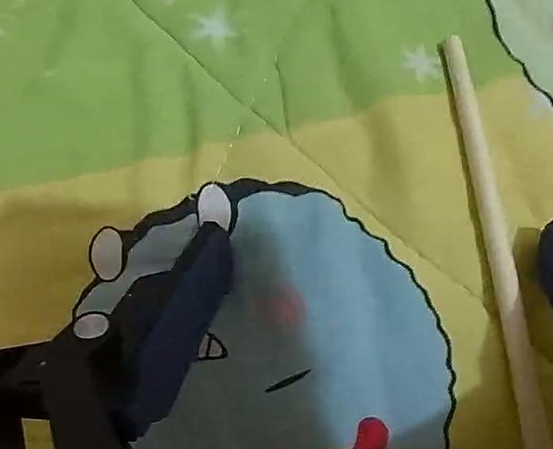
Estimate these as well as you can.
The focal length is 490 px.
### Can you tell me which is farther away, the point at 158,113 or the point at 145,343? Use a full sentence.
When the point at 158,113 and the point at 145,343 are compared by camera distance, the farther is the point at 158,113.

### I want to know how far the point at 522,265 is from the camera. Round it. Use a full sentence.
Seen from the camera, the point at 522,265 lies at a depth of 0.11 m.

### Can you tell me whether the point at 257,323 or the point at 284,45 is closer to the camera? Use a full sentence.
Comparing how far the point at 257,323 and the point at 284,45 are from the camera, the nearer is the point at 257,323.

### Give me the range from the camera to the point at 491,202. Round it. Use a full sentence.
The camera is separated from the point at 491,202 by 0.11 m.

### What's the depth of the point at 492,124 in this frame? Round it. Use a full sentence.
The photo places the point at 492,124 at a depth of 0.12 m.

